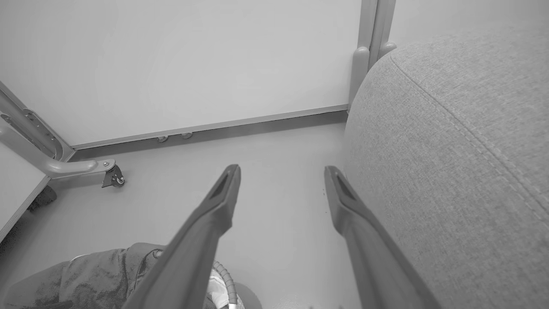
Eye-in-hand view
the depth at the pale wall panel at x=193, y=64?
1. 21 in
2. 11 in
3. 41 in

1

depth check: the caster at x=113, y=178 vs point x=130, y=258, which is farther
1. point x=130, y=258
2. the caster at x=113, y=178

2

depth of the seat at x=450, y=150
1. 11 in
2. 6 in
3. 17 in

2

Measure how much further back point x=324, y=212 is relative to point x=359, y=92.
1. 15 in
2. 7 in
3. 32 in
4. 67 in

2

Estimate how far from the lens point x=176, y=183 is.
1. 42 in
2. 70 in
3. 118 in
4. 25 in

4

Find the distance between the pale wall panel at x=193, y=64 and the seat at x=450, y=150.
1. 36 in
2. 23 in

2

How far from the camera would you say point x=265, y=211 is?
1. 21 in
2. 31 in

1

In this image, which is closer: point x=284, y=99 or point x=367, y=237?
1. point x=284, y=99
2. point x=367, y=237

2

